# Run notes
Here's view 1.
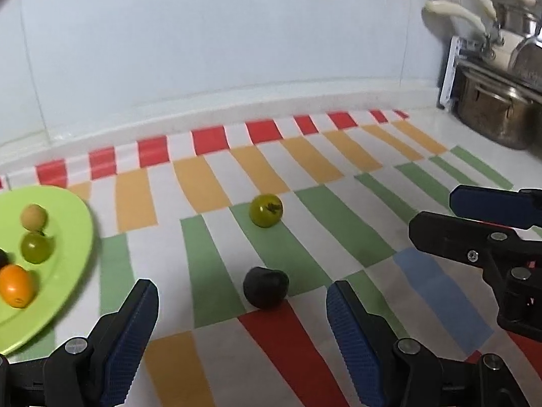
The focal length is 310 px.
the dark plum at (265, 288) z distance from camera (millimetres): 194
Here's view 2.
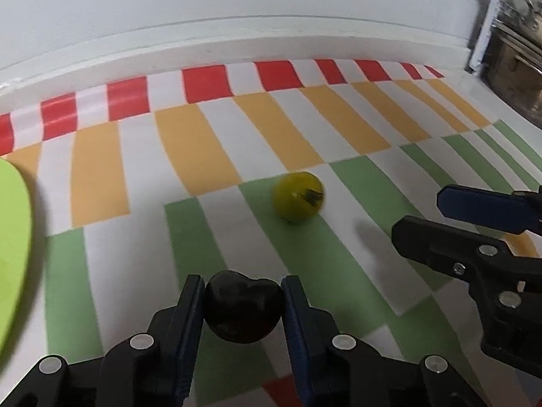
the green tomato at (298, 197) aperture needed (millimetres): 29
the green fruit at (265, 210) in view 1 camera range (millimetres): 259
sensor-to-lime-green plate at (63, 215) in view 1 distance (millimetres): 265
